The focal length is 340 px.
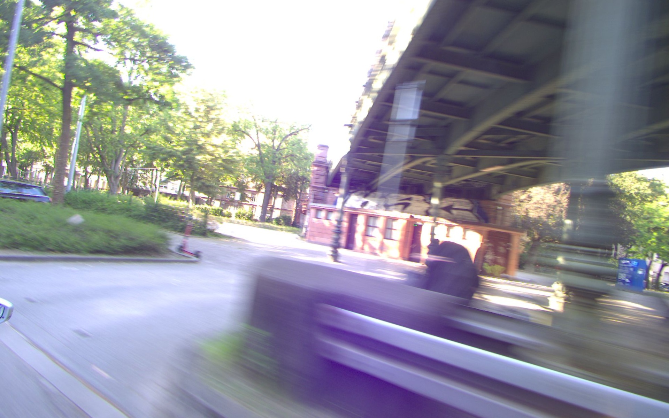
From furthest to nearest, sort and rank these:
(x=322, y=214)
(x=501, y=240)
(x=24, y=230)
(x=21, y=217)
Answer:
(x=322, y=214), (x=501, y=240), (x=21, y=217), (x=24, y=230)

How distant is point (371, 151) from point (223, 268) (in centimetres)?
809

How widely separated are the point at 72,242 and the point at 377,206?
1972 cm

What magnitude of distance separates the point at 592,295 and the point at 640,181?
1.98 feet

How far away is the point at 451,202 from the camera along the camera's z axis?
907 inches

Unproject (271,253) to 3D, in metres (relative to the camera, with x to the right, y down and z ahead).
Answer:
(-2.84, 1.48, 15.25)

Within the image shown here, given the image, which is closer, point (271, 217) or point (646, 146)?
point (646, 146)

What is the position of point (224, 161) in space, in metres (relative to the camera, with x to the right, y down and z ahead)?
(-6.10, -3.02, 18.84)

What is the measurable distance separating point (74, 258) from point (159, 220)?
41.6 ft

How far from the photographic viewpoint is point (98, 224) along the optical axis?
891cm

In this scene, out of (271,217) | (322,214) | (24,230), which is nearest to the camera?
(24,230)

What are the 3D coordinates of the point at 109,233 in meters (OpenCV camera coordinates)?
(-5.84, 0.37, 8.87)

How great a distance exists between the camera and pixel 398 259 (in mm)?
21029

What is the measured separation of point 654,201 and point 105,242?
381 inches

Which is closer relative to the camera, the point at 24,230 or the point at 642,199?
the point at 642,199

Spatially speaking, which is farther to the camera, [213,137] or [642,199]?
[213,137]

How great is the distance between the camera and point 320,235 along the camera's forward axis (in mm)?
24480

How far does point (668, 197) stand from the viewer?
121 ft

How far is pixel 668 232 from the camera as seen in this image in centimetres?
3964

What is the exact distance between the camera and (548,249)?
39943mm

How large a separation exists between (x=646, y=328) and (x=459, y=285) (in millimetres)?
1565

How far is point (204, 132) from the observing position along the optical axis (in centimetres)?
1948

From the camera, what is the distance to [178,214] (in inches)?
752
